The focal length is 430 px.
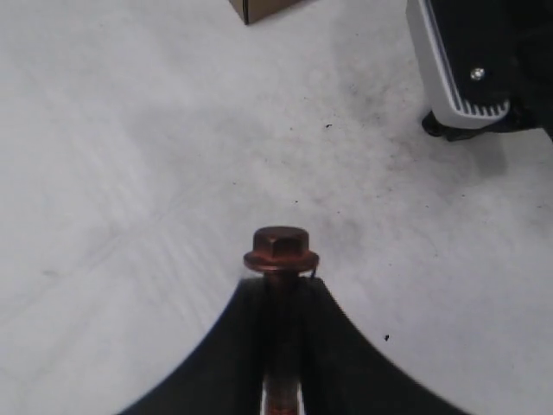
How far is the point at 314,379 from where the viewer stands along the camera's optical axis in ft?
0.276

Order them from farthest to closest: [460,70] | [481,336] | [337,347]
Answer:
[481,336], [460,70], [337,347]

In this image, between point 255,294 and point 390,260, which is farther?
point 390,260

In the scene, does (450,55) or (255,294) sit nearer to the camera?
(255,294)

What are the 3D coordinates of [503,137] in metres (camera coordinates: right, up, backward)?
(0.165, 0.037, -0.315)

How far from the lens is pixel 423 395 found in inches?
2.57

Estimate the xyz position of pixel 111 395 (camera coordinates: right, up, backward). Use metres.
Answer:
(-0.097, -0.121, -0.252)

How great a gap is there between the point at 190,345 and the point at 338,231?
0.118 m

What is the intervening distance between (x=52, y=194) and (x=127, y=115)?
0.074m

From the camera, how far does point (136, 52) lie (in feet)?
1.081

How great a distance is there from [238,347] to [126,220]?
0.735ft

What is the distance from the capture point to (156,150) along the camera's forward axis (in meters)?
0.302

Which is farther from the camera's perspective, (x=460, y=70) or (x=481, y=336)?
(x=481, y=336)

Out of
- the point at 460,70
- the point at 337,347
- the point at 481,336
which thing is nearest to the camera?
the point at 337,347

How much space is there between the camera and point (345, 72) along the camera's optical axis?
0.327 metres

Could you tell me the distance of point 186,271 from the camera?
274 millimetres

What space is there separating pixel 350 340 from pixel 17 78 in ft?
1.088

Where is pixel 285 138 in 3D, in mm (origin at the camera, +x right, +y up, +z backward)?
(6, 36, -307)

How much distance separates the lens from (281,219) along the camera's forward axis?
28.8 cm

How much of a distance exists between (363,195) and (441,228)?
0.057 metres

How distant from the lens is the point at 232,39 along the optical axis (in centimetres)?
33.3

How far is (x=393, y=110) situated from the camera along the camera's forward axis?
31.9 centimetres

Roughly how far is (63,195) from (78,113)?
2.43 inches
